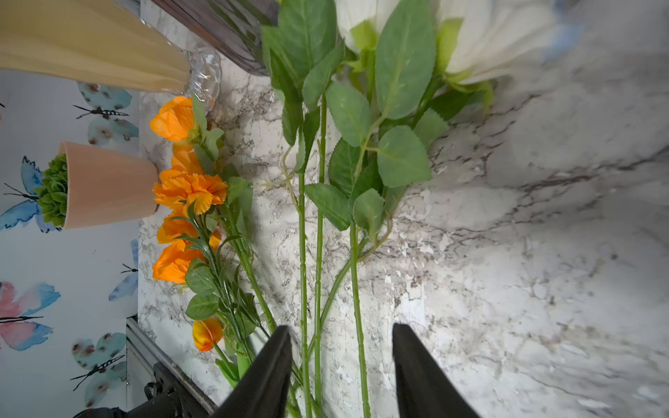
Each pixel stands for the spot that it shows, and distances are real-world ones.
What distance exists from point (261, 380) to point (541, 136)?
0.588 feet

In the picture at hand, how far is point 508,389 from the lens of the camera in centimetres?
14.7

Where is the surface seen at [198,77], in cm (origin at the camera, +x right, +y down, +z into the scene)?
(-18.9, -16.6, 32.1)

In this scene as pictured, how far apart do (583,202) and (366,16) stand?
6.02 inches

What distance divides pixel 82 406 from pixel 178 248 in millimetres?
557

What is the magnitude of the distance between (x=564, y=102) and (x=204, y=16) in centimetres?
26.2

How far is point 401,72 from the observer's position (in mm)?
125

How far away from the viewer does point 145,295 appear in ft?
1.702

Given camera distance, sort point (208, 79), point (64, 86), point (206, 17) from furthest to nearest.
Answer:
1. point (64, 86)
2. point (208, 79)
3. point (206, 17)

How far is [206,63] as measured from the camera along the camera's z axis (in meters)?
0.329

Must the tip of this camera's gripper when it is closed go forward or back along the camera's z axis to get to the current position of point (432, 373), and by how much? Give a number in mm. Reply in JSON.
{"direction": "back", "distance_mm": 27}

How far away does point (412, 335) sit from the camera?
8.5 cm

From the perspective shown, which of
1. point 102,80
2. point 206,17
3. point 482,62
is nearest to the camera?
point 482,62

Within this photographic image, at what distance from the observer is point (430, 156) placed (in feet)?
0.564

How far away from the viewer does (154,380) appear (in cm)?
44.9

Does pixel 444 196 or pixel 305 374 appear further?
pixel 305 374

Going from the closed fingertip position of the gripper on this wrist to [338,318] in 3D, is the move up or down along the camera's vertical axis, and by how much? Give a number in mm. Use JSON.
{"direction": "down", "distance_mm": 47}

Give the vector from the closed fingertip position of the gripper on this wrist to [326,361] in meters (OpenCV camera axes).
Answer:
(-0.010, 0.089, 0.132)

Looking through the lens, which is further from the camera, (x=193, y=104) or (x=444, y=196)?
(x=193, y=104)

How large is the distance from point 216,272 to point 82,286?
0.516 m

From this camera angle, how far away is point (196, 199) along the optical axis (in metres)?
0.245

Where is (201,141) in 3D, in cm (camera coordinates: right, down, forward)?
(-17.3, -7.9, 30.0)

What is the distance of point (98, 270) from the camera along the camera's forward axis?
0.542m

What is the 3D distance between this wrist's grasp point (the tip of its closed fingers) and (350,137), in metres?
0.111

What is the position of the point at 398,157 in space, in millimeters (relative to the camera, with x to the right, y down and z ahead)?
(36, -27, 135)

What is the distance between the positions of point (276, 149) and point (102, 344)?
666mm

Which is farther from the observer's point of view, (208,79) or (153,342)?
(153,342)
